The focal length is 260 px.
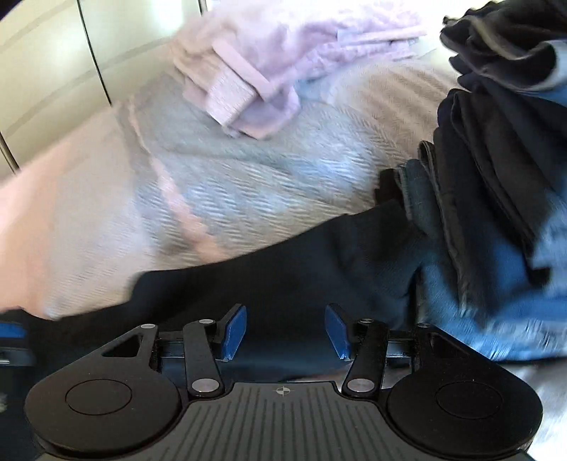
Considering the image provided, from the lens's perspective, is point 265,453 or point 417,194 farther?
point 417,194

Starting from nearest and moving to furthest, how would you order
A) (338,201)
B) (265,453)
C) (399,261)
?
1. (265,453)
2. (399,261)
3. (338,201)

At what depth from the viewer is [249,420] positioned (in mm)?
47

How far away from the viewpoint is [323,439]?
1.62 inches

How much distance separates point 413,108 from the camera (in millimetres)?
351

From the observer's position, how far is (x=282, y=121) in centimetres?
39.8

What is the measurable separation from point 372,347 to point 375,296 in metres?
0.11

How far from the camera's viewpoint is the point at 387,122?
35.0 centimetres

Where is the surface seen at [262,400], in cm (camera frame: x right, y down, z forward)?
(-0.6, 3.5, 5.3)

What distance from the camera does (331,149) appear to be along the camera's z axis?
1.140 ft

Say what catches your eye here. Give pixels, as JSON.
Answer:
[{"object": "wardrobe doors", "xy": [71, 53]}, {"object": "lilac folded garment", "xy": [266, 64]}]

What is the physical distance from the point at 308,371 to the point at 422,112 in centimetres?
40.3

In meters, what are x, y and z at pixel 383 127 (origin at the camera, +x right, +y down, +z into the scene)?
(0.143, -0.177, 0.347)

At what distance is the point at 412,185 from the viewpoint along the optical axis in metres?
0.24

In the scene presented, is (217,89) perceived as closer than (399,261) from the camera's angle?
No

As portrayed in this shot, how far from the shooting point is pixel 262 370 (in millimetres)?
166

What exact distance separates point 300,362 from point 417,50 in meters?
0.61

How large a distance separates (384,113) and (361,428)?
1.397ft
